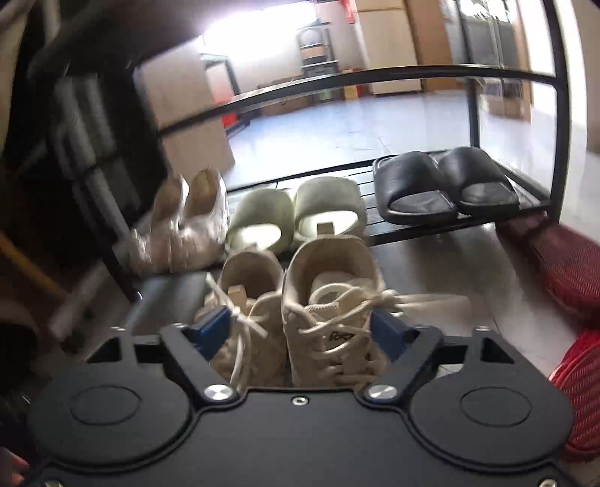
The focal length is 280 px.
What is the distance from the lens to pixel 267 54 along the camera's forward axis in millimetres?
2414

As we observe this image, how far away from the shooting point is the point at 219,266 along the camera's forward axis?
0.386 m

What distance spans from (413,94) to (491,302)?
2.495 metres

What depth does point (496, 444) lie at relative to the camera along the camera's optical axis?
0.032 m

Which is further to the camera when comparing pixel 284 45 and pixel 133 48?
pixel 284 45

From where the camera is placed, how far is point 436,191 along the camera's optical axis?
365 mm

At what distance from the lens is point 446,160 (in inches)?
15.55

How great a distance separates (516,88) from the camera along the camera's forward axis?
868 mm

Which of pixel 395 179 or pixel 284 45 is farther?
pixel 284 45

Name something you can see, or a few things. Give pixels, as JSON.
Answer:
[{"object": "black metal shoe rack", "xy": [562, 150]}]

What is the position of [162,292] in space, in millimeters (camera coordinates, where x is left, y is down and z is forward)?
(252, 83, 452)

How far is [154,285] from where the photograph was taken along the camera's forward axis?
475mm

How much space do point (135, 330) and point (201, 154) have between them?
2.040 ft

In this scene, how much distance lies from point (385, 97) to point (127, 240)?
246.6 cm

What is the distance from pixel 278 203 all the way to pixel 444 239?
262 millimetres

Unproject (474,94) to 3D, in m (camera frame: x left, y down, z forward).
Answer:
(-0.384, -0.340, 0.472)

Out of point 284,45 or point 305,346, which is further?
point 284,45

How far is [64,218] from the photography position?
0.534 m
